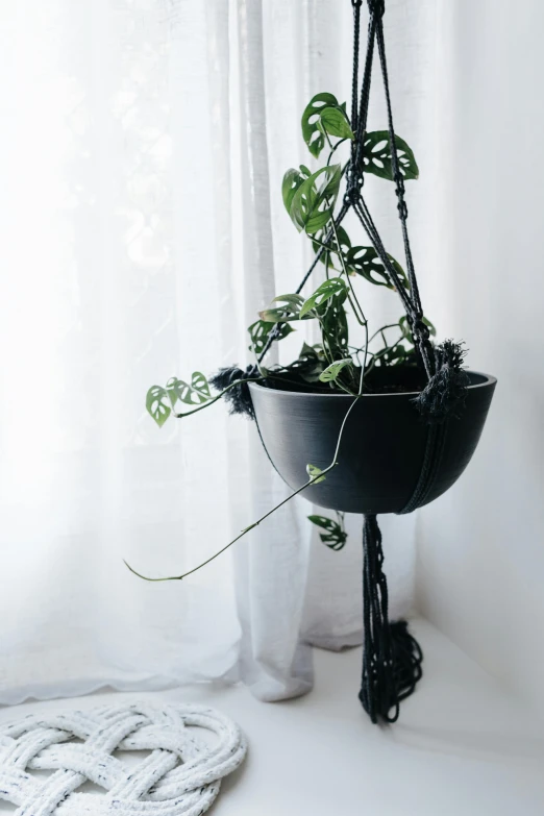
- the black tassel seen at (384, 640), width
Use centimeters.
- 6.5 centimeters.
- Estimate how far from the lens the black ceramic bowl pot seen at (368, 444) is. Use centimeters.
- 117.6 centimeters.
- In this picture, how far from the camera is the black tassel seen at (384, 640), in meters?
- 1.451 meters.
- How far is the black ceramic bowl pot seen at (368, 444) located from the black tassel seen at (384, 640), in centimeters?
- 39.7 centimeters.
